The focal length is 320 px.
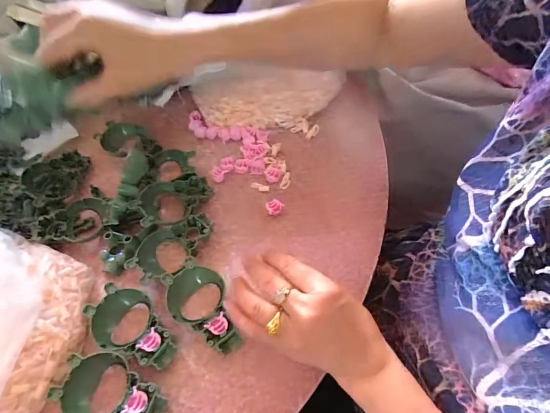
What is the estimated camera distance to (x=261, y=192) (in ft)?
1.383

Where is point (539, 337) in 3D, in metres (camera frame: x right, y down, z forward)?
(0.159, 0.079, 0.192)

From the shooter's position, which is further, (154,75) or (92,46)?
(154,75)

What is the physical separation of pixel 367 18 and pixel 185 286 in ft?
1.123

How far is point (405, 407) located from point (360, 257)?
145mm

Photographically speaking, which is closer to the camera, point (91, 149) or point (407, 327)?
point (407, 327)

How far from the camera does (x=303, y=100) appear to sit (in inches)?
18.92

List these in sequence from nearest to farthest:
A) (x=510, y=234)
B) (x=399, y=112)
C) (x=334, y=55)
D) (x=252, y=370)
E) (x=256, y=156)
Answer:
(x=510, y=234), (x=252, y=370), (x=334, y=55), (x=256, y=156), (x=399, y=112)

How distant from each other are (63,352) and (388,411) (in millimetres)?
301

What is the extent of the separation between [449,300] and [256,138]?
0.319 metres

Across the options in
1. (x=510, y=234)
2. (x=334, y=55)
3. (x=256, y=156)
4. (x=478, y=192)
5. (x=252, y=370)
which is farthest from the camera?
(x=256, y=156)

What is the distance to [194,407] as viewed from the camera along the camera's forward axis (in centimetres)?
29.1

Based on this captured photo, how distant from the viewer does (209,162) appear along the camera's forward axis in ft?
1.516

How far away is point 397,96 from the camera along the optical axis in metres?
0.478

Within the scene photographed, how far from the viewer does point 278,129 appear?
0.483 metres

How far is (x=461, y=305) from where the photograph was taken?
0.254 metres

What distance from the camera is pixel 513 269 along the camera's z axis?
204 mm

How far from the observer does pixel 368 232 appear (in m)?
0.370

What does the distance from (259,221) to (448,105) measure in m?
0.328

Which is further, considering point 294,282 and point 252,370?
point 252,370

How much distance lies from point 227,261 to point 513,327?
26.6 centimetres

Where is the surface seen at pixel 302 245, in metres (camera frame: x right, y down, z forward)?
(0.032, 0.045, 0.370)

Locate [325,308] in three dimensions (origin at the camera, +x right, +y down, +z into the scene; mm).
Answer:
(40, 81, 252)
